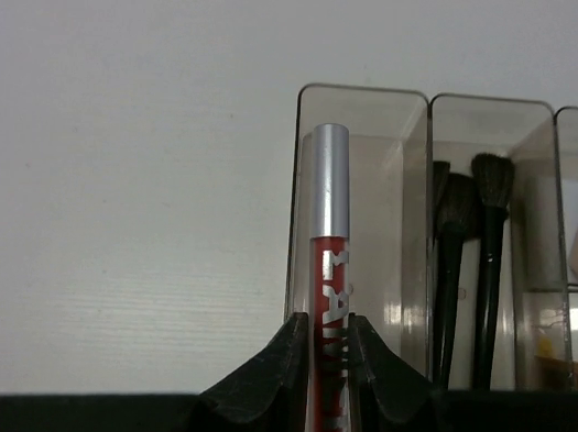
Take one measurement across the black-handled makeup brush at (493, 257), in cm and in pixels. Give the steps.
Real span ≈ 14.0 cm
Edges: (493, 155), (493, 361)
Span in the image = 361 − 155 = 206 px
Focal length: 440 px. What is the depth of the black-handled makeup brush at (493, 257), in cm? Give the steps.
Depth = focal length × real span / span in the image = 440 × 14.0 / 206 = 29.9 cm
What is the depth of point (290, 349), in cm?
10.7
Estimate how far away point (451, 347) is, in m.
0.279
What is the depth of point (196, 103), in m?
0.307
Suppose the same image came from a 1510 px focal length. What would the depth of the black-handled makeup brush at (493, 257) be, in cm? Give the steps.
Depth = focal length × real span / span in the image = 1510 × 14.0 / 206 = 102.6 cm
